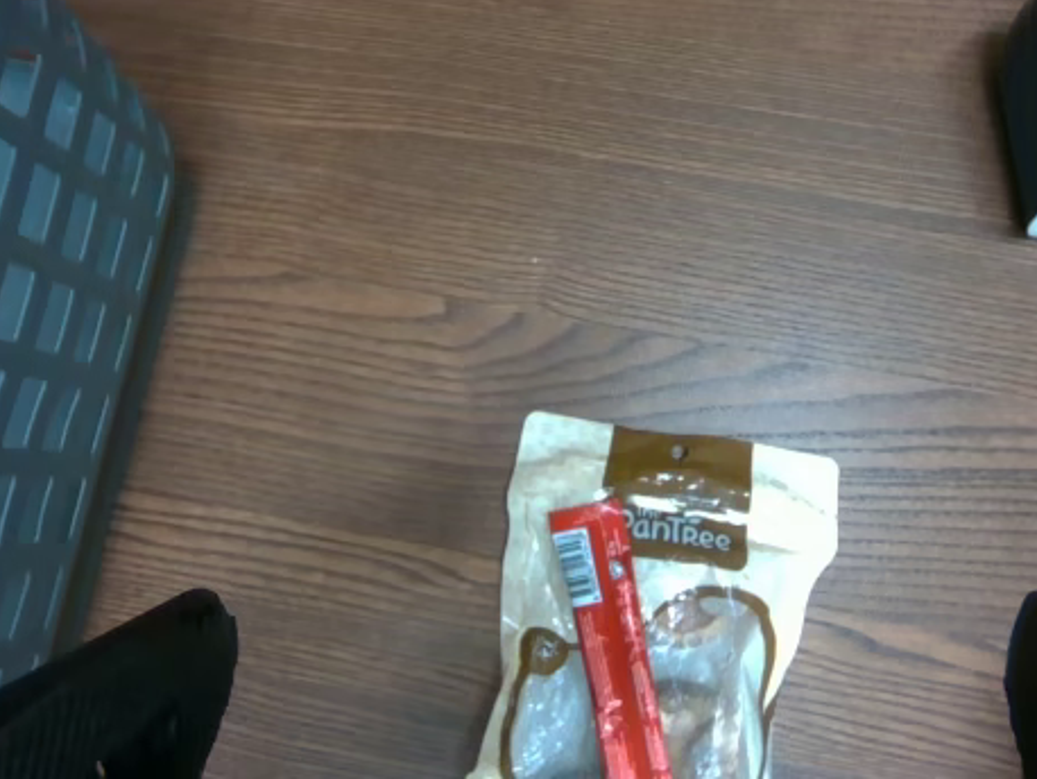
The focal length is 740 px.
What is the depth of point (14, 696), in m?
0.067
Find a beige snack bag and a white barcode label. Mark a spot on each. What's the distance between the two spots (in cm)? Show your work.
Beige snack bag: at (732, 503), depth ≈ 34.6 cm
White barcode label: at (571, 542), depth ≈ 32.7 cm
Offset across the image ≈ 7.6 cm
Depth offset = 34.6 − 32.7 = 1.9 cm
Straight-line distance = √(offset across the image² + depth offset²) = √(7.6² + 1.9²) = 7.8 cm
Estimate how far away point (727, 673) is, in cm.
32.9
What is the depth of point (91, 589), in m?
0.350
